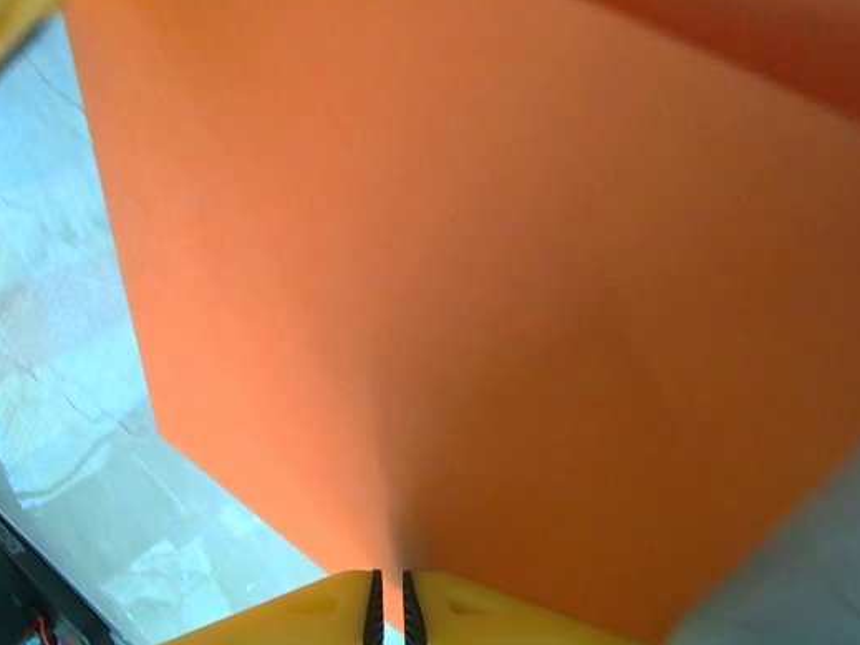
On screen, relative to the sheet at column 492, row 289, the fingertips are lower.
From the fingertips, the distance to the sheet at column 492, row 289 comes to 0.054 meters.
